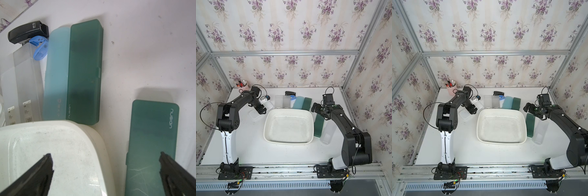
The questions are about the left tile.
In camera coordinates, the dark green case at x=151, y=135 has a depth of 0.172 metres.
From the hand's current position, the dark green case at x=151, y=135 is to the right.
